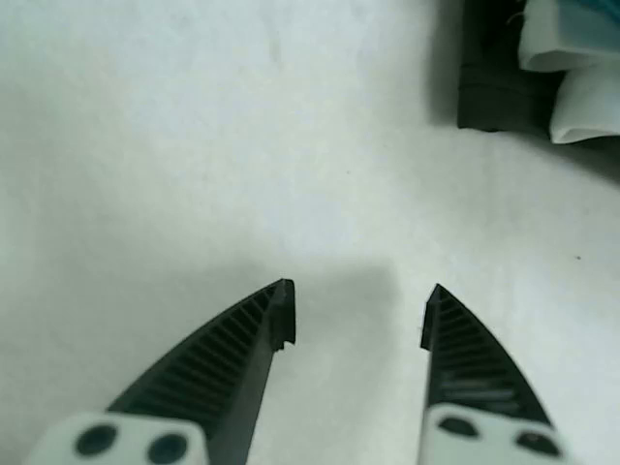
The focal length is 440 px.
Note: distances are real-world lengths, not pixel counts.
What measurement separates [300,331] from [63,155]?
0.299 ft

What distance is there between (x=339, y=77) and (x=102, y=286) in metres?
0.10

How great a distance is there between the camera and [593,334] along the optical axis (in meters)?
0.14

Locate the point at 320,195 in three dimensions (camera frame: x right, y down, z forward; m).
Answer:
(0.000, -0.012, 0.138)

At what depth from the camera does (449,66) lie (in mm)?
145

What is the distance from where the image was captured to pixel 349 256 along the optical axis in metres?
0.14

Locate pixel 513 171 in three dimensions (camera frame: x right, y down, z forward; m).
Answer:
(0.063, -0.020, 0.143)

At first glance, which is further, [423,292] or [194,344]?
[423,292]

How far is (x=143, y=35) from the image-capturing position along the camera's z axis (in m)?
0.14

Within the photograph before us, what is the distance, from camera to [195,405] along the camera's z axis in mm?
85

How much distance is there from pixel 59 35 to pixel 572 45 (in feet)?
0.49

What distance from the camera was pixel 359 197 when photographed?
0.14 metres

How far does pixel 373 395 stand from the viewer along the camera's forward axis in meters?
0.13

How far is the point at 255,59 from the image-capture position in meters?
0.14

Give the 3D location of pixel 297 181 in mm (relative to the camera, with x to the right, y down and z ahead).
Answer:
(-7, -16, 138)

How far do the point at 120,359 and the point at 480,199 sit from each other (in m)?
0.12

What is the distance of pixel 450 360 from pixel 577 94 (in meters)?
0.08

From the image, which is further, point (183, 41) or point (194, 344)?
point (183, 41)

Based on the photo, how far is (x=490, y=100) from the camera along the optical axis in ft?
0.42
